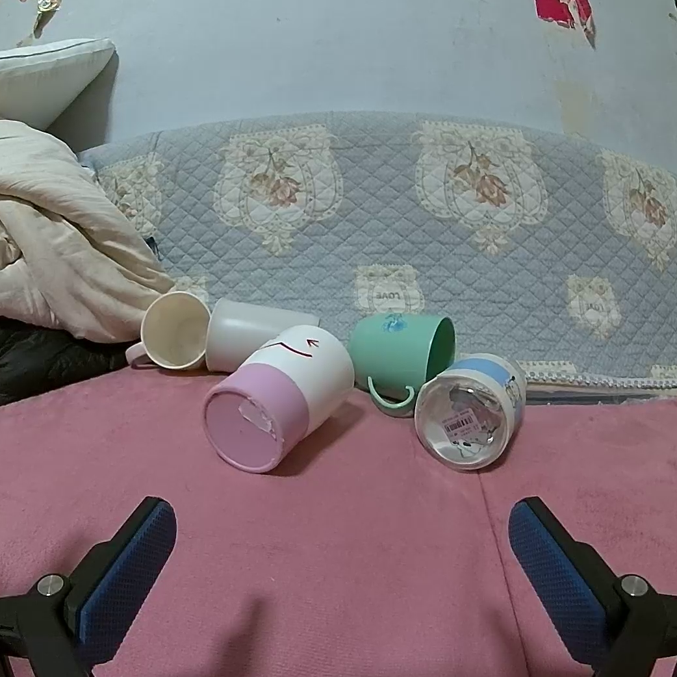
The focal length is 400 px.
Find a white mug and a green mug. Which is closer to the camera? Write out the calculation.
White mug: at (176, 329), depth ≈ 40.4 cm
Green mug: at (403, 349), depth ≈ 36.5 cm
Depths: 36.5 < 40.4
Answer: green mug
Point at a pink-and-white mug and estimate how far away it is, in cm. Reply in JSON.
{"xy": [280, 394], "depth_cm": 24.7}
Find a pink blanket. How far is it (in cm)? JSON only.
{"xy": [670, 498], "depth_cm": 21.4}
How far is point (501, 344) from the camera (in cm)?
47.7
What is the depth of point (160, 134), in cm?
53.7
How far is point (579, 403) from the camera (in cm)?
44.0
